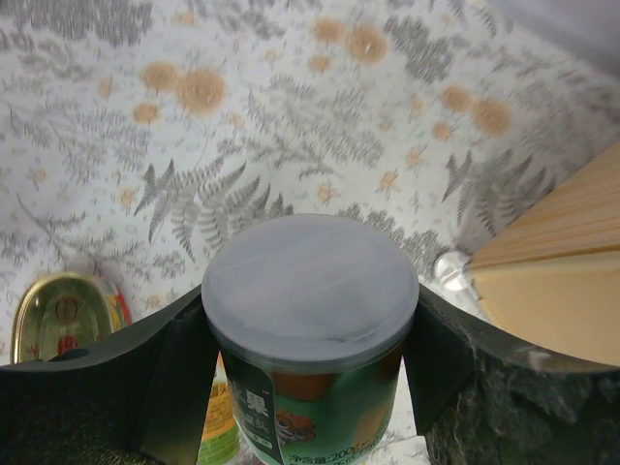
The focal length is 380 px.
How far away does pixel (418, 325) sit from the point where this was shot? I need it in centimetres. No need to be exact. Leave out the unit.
11
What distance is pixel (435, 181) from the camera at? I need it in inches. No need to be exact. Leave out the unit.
14
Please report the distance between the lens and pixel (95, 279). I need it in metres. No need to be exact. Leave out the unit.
0.29
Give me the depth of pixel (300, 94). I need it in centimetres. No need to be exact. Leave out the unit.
37
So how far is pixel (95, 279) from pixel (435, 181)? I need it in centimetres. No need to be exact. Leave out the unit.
31
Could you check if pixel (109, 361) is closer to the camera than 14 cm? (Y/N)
Y.
